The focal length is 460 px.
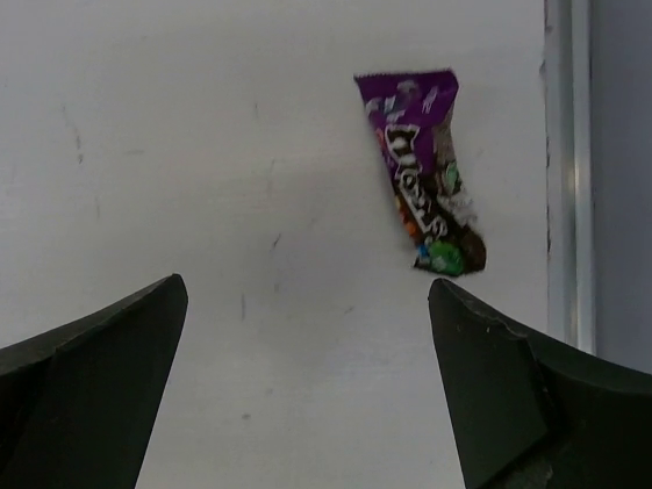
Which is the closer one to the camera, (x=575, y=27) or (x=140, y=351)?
(x=140, y=351)

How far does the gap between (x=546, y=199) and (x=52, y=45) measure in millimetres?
301

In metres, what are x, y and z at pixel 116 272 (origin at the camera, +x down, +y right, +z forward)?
(0.017, -0.125, 0.270)

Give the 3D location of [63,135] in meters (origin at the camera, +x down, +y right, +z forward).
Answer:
(-0.063, -0.153, 0.261)

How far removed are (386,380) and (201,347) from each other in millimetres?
115

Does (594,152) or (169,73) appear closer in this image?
(169,73)

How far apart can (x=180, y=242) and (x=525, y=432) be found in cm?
22.7

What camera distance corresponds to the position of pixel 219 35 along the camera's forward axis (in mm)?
256

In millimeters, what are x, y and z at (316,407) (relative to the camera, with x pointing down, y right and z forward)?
(101, -6, 282)

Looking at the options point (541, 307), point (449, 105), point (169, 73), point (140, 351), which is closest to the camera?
point (140, 351)

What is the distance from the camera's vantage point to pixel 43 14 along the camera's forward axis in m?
0.25

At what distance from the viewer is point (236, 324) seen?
0.28 metres

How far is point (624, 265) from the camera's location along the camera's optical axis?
28.1cm

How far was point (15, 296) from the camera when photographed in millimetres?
271

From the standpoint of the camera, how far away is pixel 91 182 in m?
0.26

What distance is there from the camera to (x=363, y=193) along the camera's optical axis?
0.27 metres

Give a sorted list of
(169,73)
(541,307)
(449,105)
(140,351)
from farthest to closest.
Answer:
(541,307)
(169,73)
(449,105)
(140,351)

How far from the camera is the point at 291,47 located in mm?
258

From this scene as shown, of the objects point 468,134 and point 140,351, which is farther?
point 468,134

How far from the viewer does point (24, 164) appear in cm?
26.2

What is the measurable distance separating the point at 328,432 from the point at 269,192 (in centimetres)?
15.3

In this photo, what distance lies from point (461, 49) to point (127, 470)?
0.26m

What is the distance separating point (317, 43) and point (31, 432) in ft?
0.78
